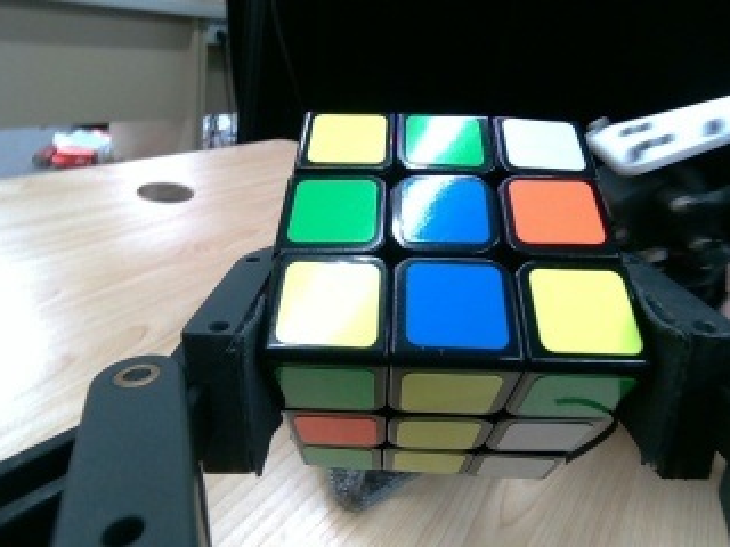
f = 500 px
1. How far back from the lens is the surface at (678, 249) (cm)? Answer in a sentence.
The distance between the lens and the surface at (678, 249) is 19.9 cm.
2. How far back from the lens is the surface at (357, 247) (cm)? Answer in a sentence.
The distance between the lens and the surface at (357, 247) is 8.8 cm.
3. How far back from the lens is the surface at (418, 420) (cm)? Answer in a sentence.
The distance between the lens and the surface at (418, 420) is 8.6 cm.
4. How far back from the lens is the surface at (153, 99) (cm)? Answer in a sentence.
The distance between the lens and the surface at (153, 99) is 177.1 cm.
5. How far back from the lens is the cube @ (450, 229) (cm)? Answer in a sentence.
The distance between the lens and the cube @ (450, 229) is 8.9 cm.
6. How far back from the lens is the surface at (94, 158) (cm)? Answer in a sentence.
The distance between the lens and the surface at (94, 158) is 202.5 cm.
